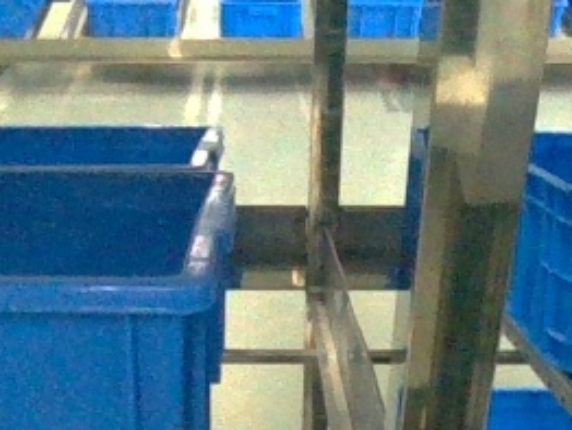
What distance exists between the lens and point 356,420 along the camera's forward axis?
0.674 meters

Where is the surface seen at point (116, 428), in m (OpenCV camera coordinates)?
(-0.089, 0.113, 0.458)

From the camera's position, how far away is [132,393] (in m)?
0.449

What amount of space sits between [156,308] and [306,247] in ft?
2.284

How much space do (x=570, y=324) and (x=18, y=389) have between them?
48.9 centimetres

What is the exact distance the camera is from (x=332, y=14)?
3.387ft

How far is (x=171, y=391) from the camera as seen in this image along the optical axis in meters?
0.456

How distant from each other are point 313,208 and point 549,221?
386 mm

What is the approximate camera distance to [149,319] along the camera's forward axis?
0.442 m

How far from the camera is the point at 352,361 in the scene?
0.750m

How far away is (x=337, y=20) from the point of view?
1.034m

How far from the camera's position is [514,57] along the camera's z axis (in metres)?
0.309

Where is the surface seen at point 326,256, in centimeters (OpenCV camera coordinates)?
(4.8, 5.1, 105.3)

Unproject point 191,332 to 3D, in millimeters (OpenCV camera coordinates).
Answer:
(-50, 64, 468)

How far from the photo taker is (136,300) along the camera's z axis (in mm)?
432
